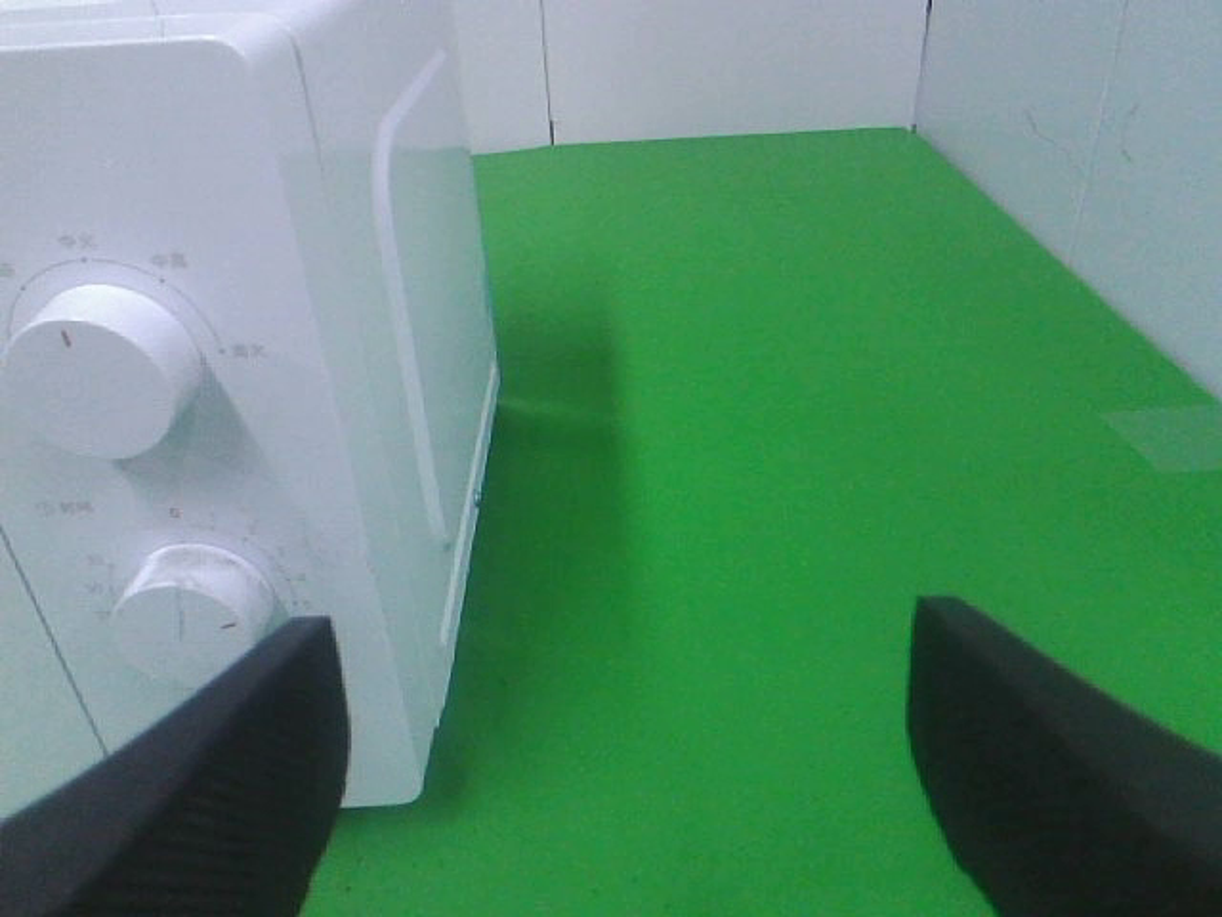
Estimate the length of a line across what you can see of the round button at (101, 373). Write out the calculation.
True span ≈ 4.1 cm
Opposite edges: (40, 435), (166, 309)
Span in the image = √((166 − 40)² + (435 − 309)²) = 178 px
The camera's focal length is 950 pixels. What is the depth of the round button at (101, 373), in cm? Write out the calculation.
Depth = focal length × true span / span in the image = 950 × 4.1 / 178 = 21.9 cm
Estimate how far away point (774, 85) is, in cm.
87.1
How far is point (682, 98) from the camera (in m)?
0.873
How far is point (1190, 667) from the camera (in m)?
0.358
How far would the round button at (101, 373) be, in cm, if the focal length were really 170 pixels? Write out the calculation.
Depth = focal length × true span / span in the image = 170 × 4.1 / 178 = 3.9 cm
